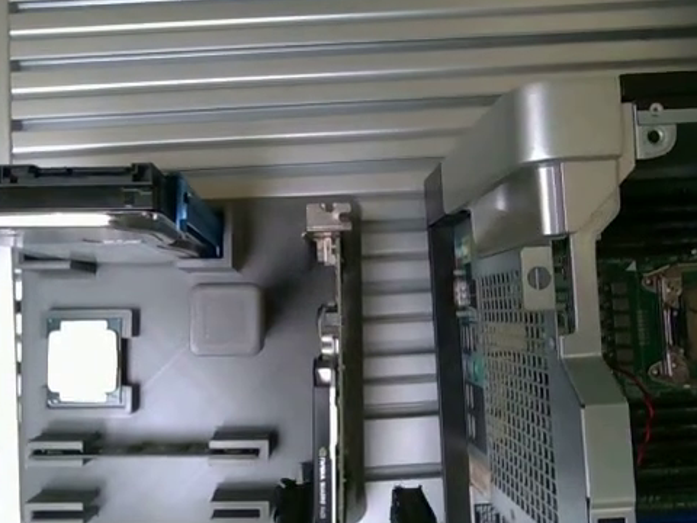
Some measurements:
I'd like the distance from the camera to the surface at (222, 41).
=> about 38.3 cm
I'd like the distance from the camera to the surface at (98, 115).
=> about 37.3 cm
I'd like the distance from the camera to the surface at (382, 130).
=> about 38.5 cm
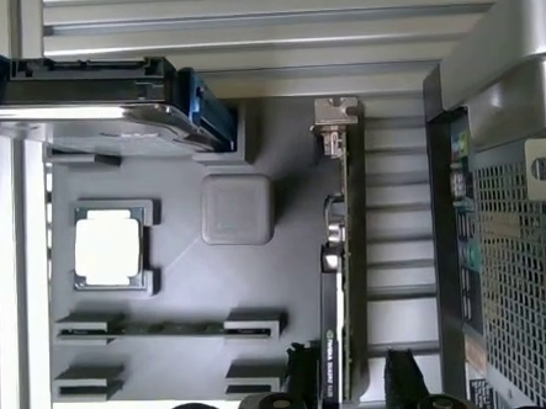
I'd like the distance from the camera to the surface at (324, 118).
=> about 21.7 cm
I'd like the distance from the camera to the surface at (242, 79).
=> about 34.6 cm
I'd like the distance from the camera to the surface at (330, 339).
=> about 26.2 cm
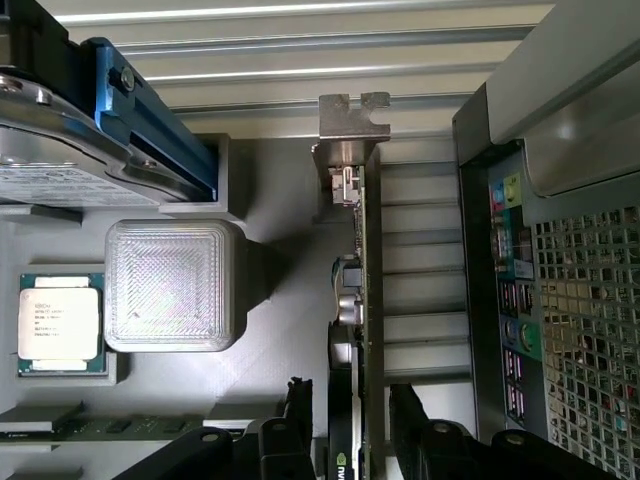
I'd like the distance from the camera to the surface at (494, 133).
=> about 17.4 cm
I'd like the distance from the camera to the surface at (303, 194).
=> about 22.5 cm
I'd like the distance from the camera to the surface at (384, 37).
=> about 23.6 cm
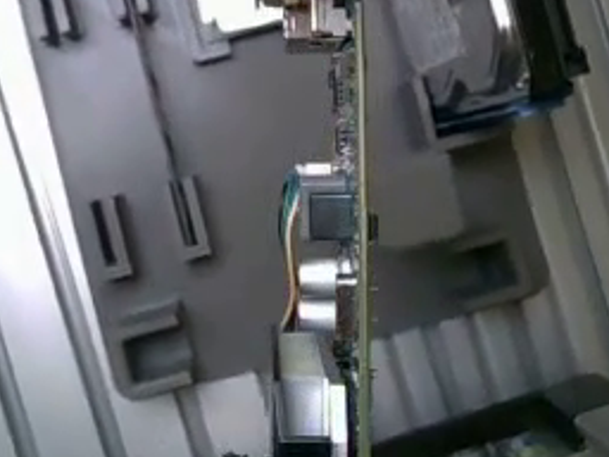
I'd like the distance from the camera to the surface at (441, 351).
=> about 45.6 cm
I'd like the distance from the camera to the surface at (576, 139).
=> about 45.4 cm
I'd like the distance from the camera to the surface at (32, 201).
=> about 43.5 cm
